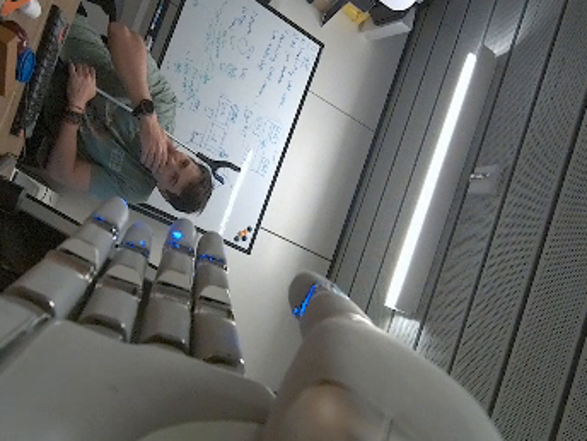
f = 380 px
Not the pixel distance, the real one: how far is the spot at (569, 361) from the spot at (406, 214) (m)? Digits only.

1.0

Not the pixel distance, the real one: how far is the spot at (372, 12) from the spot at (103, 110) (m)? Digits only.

1.8

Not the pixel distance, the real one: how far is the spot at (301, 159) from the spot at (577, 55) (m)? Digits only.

1.3

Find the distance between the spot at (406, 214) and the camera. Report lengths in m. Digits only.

2.2

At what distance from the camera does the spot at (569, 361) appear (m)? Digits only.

1.3

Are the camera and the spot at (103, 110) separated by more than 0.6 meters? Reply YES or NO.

YES.

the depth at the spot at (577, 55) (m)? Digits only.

1.7

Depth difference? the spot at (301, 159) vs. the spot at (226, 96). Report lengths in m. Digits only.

0.4

